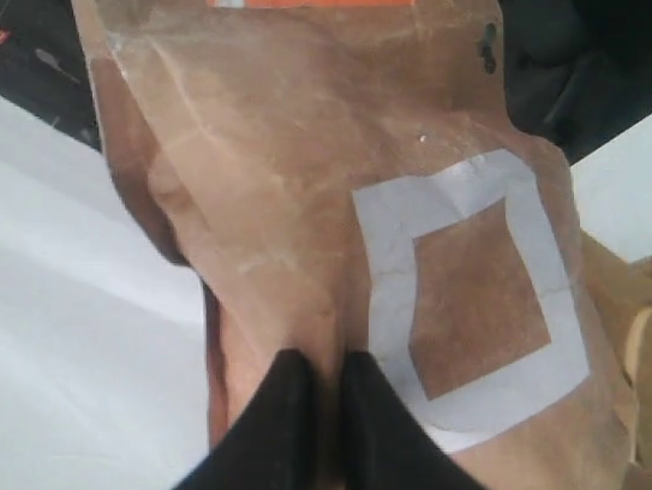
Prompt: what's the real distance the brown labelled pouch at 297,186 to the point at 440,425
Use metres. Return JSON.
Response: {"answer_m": 0.064}

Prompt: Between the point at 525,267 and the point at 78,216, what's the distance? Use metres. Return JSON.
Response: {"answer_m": 0.655}

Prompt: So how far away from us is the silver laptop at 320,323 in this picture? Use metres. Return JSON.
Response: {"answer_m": null}

